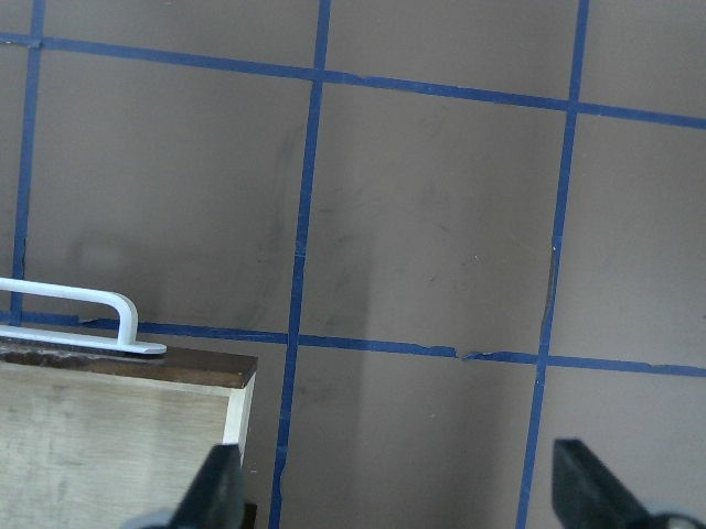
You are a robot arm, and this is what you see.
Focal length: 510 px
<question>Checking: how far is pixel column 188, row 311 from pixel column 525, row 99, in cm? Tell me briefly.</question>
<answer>~36.7 centimetres</answer>
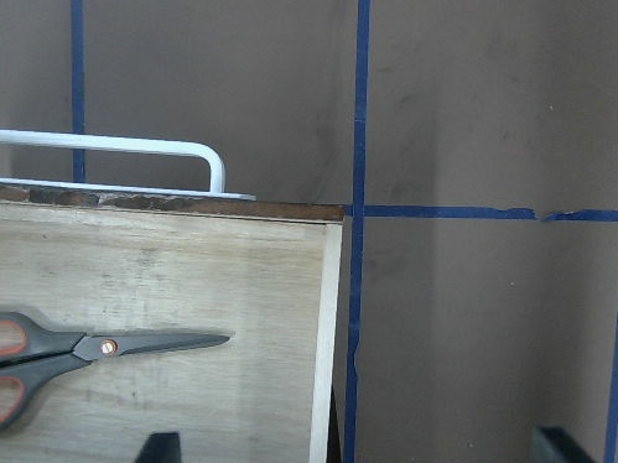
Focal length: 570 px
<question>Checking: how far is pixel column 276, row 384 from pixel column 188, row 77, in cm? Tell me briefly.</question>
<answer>~26.9 centimetres</answer>
